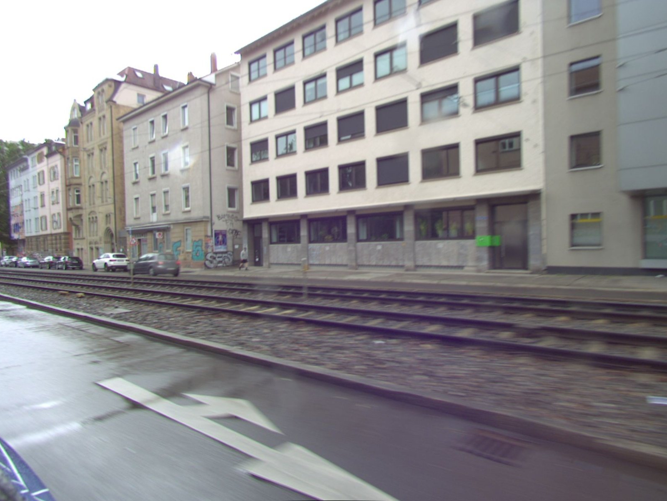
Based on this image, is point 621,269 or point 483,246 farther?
point 483,246

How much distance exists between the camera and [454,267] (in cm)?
2146

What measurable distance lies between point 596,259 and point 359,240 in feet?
41.1

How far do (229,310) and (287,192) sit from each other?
20.9m

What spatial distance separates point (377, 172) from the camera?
24.4 metres

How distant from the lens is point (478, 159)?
20.9m

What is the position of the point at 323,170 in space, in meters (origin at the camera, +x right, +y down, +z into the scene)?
(-0.64, -5.10, 27.52)

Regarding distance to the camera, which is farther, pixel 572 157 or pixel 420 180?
pixel 420 180

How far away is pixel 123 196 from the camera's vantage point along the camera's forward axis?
4543cm

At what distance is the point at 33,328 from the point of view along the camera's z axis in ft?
26.8

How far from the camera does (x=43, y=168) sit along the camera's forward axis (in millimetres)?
60080

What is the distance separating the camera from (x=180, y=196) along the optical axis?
35627mm

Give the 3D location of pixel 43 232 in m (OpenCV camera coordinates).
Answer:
(-42.54, -2.52, 61.29)

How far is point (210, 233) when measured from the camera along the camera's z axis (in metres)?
34.0

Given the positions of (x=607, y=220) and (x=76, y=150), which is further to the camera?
(x=76, y=150)

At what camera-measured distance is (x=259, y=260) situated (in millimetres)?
32761

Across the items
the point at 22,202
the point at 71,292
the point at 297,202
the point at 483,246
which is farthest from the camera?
the point at 22,202

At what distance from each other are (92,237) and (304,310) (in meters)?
47.6

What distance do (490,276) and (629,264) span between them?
523 centimetres

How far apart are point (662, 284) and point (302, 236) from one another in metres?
19.9

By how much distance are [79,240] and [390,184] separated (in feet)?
147

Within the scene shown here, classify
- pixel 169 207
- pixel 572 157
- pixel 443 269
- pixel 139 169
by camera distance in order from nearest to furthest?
pixel 572 157 → pixel 443 269 → pixel 169 207 → pixel 139 169

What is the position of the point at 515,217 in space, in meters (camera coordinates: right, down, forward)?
(10.43, -1.83, 23.71)
